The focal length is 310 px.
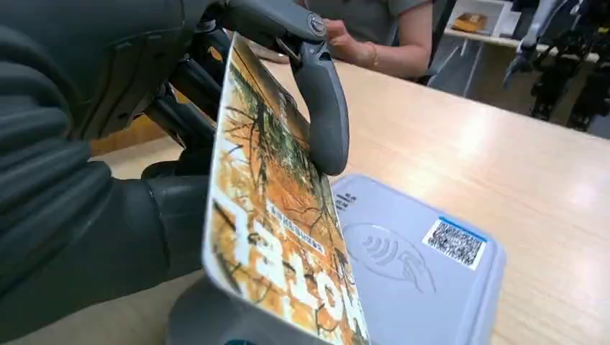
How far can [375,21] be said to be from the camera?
835 millimetres

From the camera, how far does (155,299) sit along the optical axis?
0.409 feet

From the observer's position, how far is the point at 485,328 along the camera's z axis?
9.9 centimetres

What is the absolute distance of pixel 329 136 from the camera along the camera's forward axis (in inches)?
5.04

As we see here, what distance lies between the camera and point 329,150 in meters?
0.128

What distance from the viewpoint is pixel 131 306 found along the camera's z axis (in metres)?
0.121

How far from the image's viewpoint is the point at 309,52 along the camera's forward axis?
0.131m
